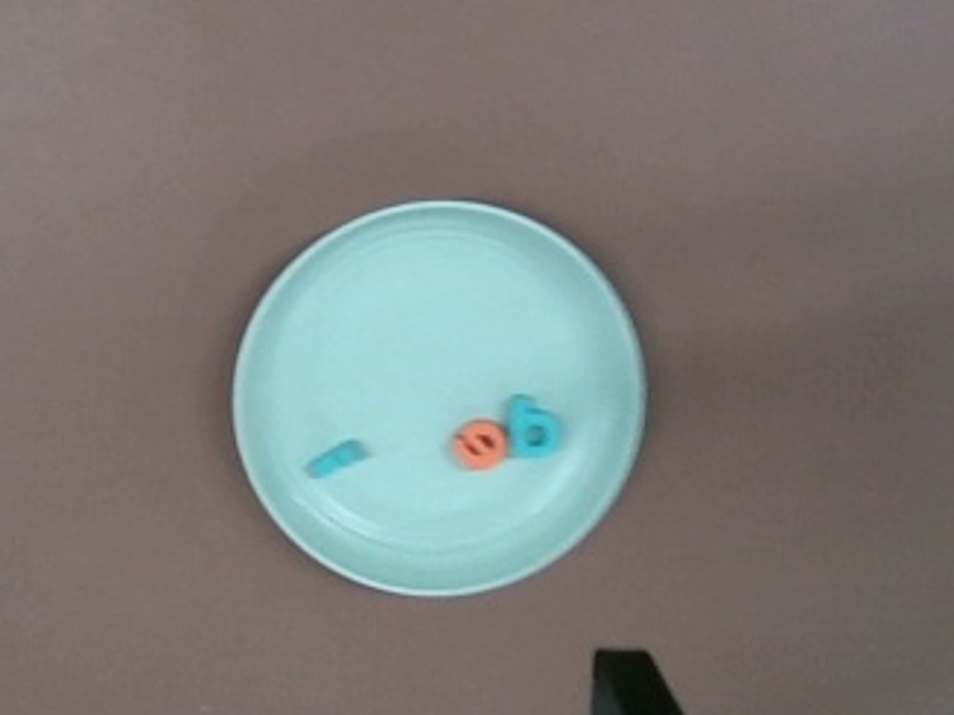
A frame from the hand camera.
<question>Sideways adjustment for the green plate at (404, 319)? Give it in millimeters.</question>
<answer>right 42 millimeters</answer>
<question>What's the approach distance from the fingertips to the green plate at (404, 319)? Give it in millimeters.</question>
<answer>403 millimeters</answer>
